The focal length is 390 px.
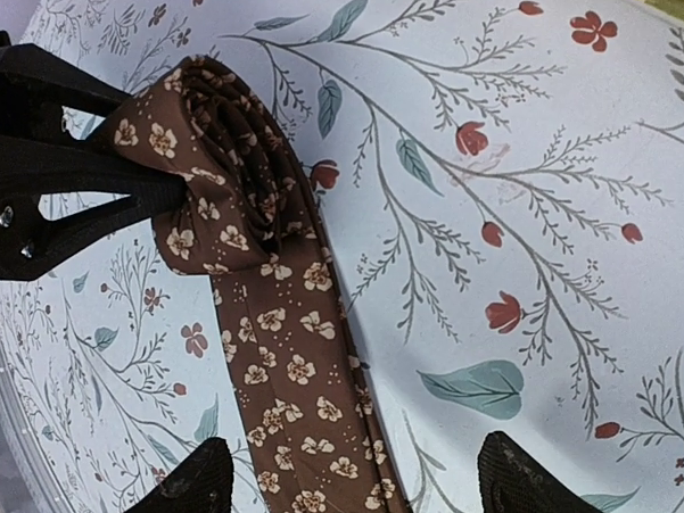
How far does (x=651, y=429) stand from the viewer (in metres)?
0.086

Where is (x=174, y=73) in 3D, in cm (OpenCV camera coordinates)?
(-4.7, -5.1, 9.4)

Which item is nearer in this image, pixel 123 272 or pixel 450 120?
pixel 450 120

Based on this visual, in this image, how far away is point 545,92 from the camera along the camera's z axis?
0.104 meters

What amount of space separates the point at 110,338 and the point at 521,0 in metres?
0.258

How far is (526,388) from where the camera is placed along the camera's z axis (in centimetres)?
10.6

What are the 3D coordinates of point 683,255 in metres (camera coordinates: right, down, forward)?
(0.102, 0.000, 0.085)

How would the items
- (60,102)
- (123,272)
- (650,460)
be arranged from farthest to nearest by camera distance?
(123,272)
(60,102)
(650,460)

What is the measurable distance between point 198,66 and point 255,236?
5.7 cm

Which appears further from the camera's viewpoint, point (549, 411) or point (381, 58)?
point (381, 58)

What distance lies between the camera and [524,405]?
0.346 feet

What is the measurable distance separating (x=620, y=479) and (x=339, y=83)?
171 millimetres

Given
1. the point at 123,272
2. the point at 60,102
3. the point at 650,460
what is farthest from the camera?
the point at 123,272

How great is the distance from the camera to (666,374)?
3.37 inches

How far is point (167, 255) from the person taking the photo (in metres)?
0.134

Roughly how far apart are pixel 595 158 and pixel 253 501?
19.1 centimetres

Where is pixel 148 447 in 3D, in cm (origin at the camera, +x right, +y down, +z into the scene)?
(-11.0, 10.8, 18.3)

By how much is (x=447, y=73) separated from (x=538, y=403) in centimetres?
11.1

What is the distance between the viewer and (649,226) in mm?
90

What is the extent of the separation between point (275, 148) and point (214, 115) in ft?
0.082

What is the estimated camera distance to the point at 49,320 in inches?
9.49

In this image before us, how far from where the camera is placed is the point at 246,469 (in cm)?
15.2
